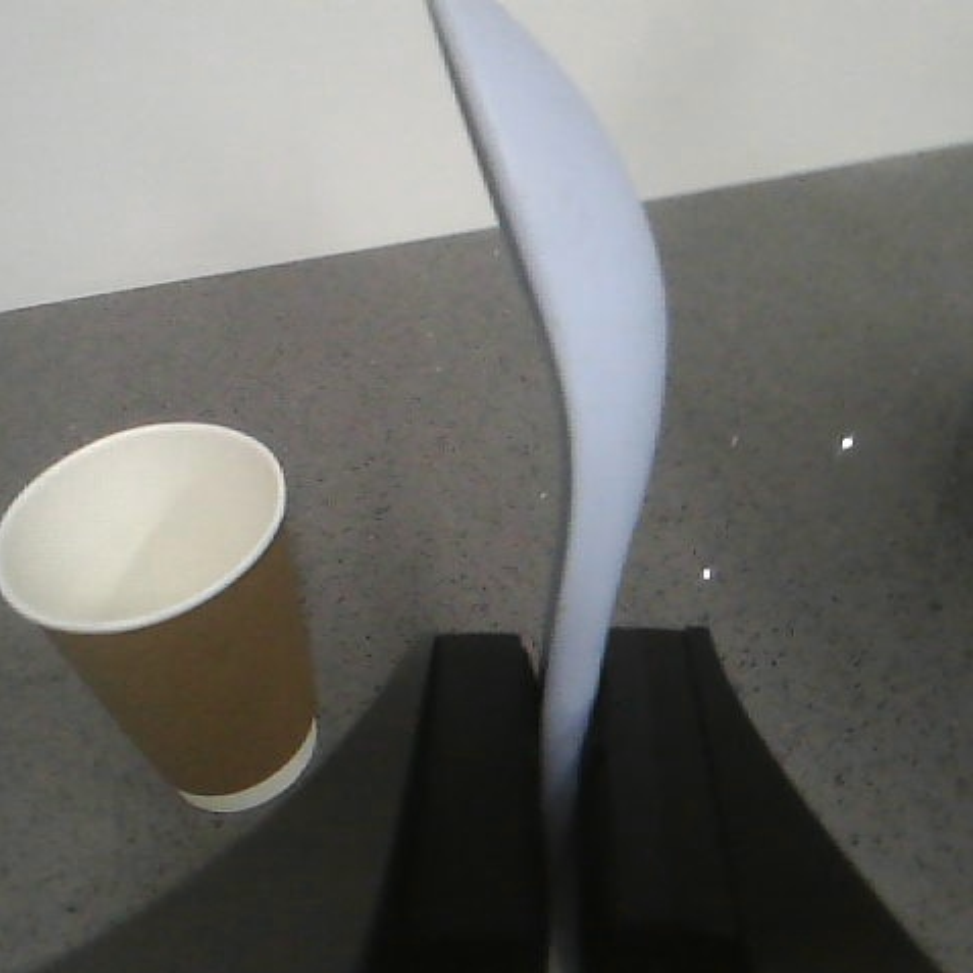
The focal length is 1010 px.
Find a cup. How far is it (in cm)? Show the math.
Location: (141, 549)
Opposite edges: (73, 452), (316, 725)
Apparent size = √((316 - 73)² + (725 - 452)²) = 365 px
True size ≈ 13.5 cm
Depth = focal length × true size / apparent size = 1010 × 13.5 / 365 = 37.4 cm
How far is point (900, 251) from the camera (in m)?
0.68
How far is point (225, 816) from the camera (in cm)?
37.9
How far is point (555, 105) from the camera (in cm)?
9.9
